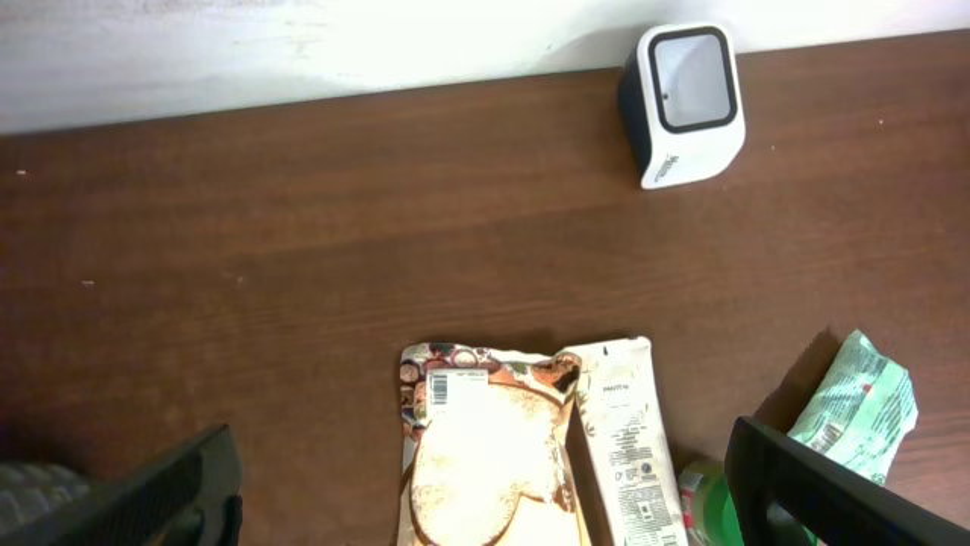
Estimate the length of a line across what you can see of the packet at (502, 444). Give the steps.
True span ≈ 12.8 cm
Edges: (403, 444), (563, 444)
Apparent span = 563 - 403 = 160 px
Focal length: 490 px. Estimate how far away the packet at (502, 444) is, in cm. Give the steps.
Distance from the camera = focal length * true span / apparent span = 490 * 12.8 / 160 = 39.2 cm
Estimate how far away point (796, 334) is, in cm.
44.8
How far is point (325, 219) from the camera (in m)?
0.450
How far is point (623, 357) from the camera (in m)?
0.414
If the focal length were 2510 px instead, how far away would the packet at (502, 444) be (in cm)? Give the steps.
Distance from the camera = focal length * true span / apparent span = 2510 * 12.8 / 160 = 200.8 cm
